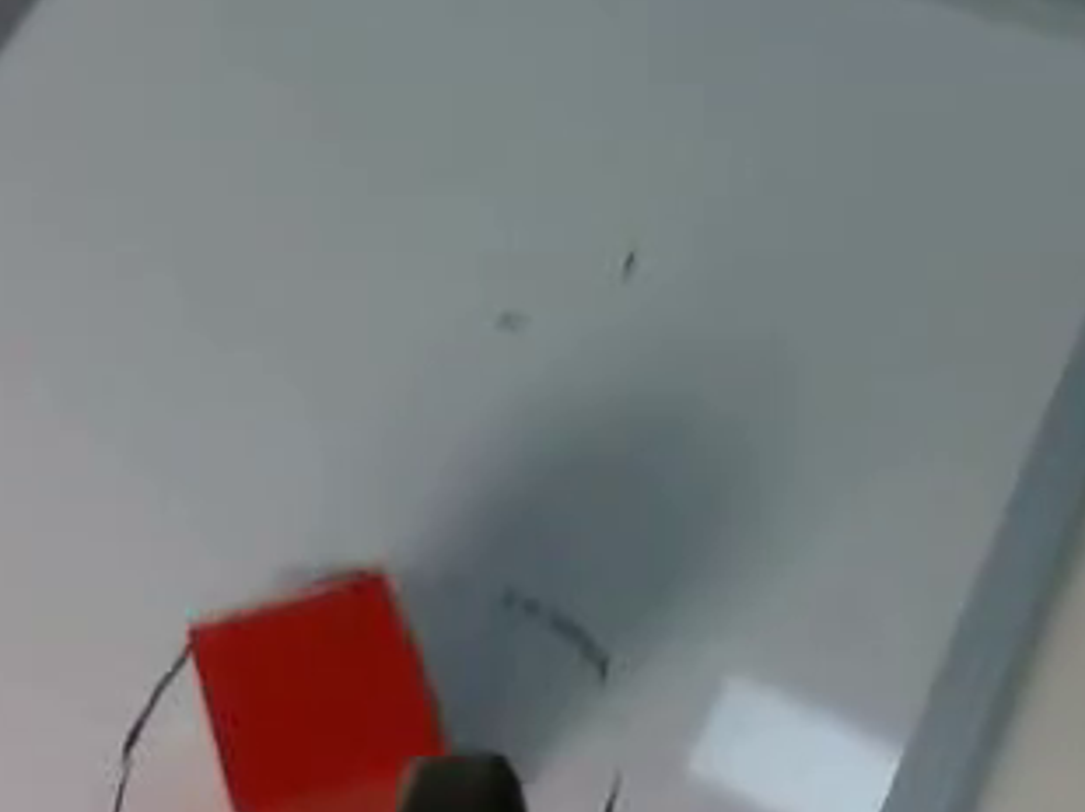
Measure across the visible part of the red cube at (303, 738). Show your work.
Real span ≈ 4.9 cm
Opposite edges: (222, 765), (432, 697)
Apparent span = √((432 − 222)² + (765 − 697)²) = 221 px
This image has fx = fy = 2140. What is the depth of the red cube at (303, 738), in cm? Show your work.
Depth = focal length × real span ÷ apparent span = 2140 × 4.9 ÷ 221 = 47.4 cm
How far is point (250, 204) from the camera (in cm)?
68.2
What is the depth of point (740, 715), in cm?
57.9
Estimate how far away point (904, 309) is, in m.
0.637
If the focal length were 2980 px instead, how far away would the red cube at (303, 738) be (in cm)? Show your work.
Depth = focal length × real span ÷ apparent span = 2980 × 4.9 ÷ 221 = 66.1 cm
